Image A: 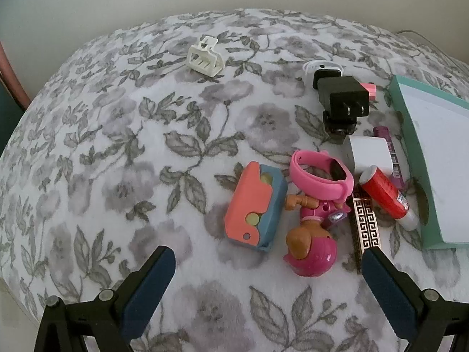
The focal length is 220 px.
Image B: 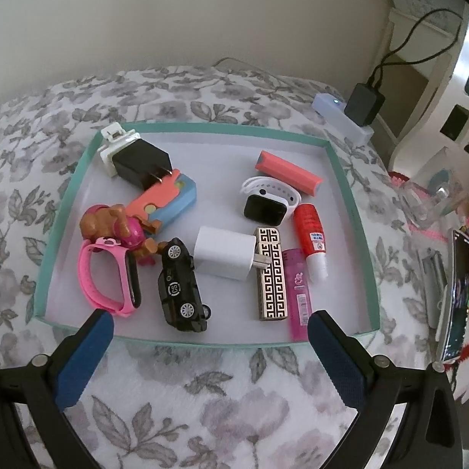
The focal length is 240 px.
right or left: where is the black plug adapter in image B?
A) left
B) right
A
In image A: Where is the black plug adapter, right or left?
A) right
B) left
A
